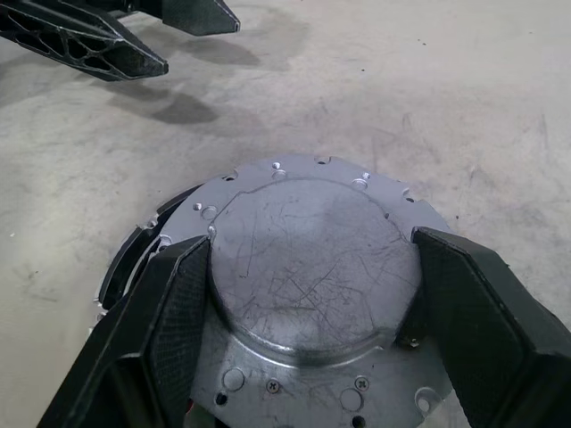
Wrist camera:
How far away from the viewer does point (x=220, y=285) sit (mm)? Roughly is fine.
89 mm
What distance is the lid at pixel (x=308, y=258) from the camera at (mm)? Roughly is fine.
94 mm
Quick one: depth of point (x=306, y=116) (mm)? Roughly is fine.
195 mm
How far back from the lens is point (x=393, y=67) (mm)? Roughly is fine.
220 mm
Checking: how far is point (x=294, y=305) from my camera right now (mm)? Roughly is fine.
86 mm
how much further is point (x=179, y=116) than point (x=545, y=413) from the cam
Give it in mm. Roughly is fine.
143 mm
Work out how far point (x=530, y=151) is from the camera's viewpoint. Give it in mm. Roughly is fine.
169 mm
